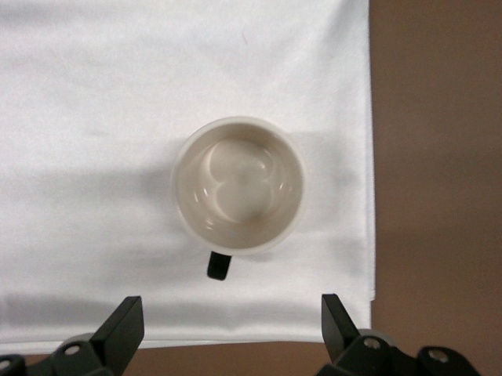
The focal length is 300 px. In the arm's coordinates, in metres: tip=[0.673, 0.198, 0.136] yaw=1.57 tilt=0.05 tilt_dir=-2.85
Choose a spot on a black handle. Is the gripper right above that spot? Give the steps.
Black handle: at (218, 265)
Going straight down, the gripper lands at: (242, 241)
Offset right in the picture ≈ -0.020 m
Offset up in the picture ≈ -0.016 m
Picture right, in the arm's axes = (cos(yaw), sin(yaw)) = (cos(1.57), sin(1.57)) = (0.001, 1.000)
Picture up, in the arm's axes = (-sin(yaw), cos(yaw)) = (-1.000, 0.001)
Move = offset right * picture right + offset up * picture up = -0.020 * (0.001, 1.000) + (-0.016) * (-1.000, 0.001) = (0.016, -0.020) m
New position = tip + move = (0.673, 0.198) + (0.016, -0.020) = (0.689, 0.178) m
Distance to move = sqrt(0.016^2 + (-0.020)^2) = 0.026 m
Lined up (within 0.02 m)? 0.026 >= 0.02, so no
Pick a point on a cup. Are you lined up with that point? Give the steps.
Cup: at (238, 180)
Going straight down, the gripper lands at: (242, 241)
Offset right in the picture ≈ -0.003 m
Offset up in the picture ≈ 0.059 m
Picture right, in the arm's axes = (cos(yaw), sin(yaw)) = (cos(1.57), sin(1.57)) = (0.001, 1.000)
Picture up, in the arm's axes = (-sin(yaw), cos(yaw)) = (-1.000, 0.001)
Move = offset right * picture right + offset up * picture up = -0.003 * (0.001, 1.000) + 0.059 * (-1.000, 0.001) = (-0.059, -0.003) m
New position = tip + move = (0.673, 0.198) + (-0.059, -0.003) = (0.614, 0.195) m
Distance to move = sqrt((-0.059)^2 + (-0.003)^2) = 0.059 m
Lined up (within 0.02 m)? 0.059 >= 0.02, so no
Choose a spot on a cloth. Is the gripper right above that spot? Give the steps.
Cloth: at (108, 82)
Going straight down, the gripper lands at: (242, 241)
Offset right in the picture ≈ -0.123 m
Offset up in the picture ≈ 0.154 m
Picture right, in the arm's axes = (cos(yaw), sin(yaw)) = (cos(1.57), sin(1.57)) = (0.001, 1.000)
Picture up, in the arm's axes = (-sin(yaw), cos(yaw)) = (-1.000, 0.001)
Move = offset right * picture right + offset up * picture up = -0.123 * (0.001, 1.000) + 0.154 * (-1.000, 0.001) = (-0.154, -0.123) m
New position = tip + move = (0.673, 0.198) + (-0.154, -0.123) = (0.519, 0.075) m
Distance to move = sqrt((-0.154)^2 + (-0.123)^2) = 0.197 m
Lined up (within 0.02 m)? 0.197 >= 0.02, so no
